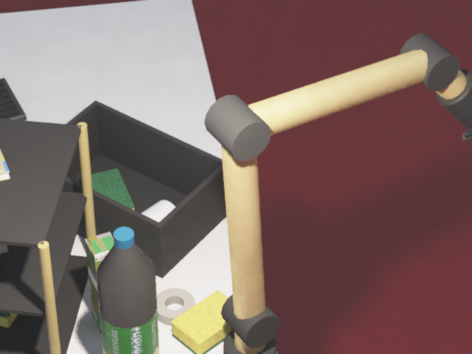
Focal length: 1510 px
What's the range from the camera to the sponge at (x=202, y=324)?
=> about 2.45 meters
What's the range from the camera to the spot at pixel (x=107, y=155)?
=> about 2.81 meters
What's the range from the camera to the bottle at (x=127, y=298)?
=> about 2.24 meters
What's the range from the camera to the spot at pixel (x=155, y=342)?
=> about 2.34 meters
What's the range from the camera to the spot at pixel (x=12, y=57)?
=> about 3.04 meters
What's the range from the camera to the spot at pixel (x=428, y=189)?
=> about 3.82 meters
